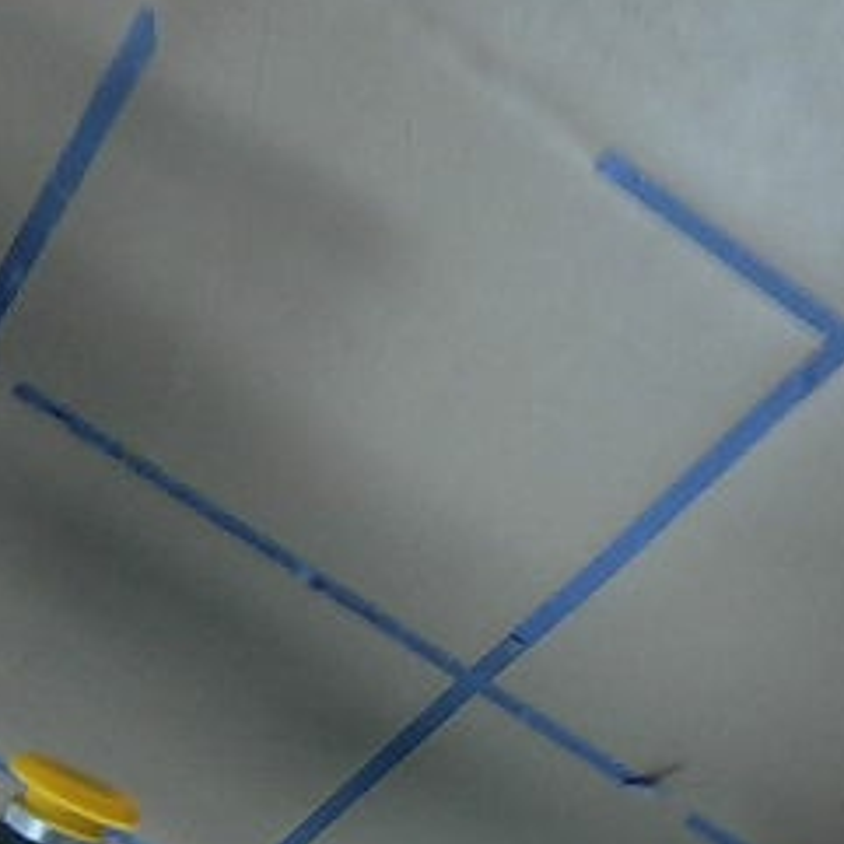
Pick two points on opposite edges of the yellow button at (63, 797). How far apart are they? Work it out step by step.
Actual size ≈ 4.3 cm
Opposite edges: (12, 772), (125, 828)
Size in pixels = √((125 - 12)² + (828 - 772)²) = 126 px
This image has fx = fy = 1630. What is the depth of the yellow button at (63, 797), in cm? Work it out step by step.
Depth = focal length · actual size / size in pixels = 1630 · 4.3 / 126 = 55.6 cm
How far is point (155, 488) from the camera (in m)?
0.648
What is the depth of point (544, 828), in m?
0.727
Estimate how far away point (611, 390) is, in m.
0.567
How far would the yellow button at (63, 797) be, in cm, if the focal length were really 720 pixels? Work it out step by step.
Depth = focal length · actual size / size in pixels = 720 · 4.3 / 126 = 24.6 cm
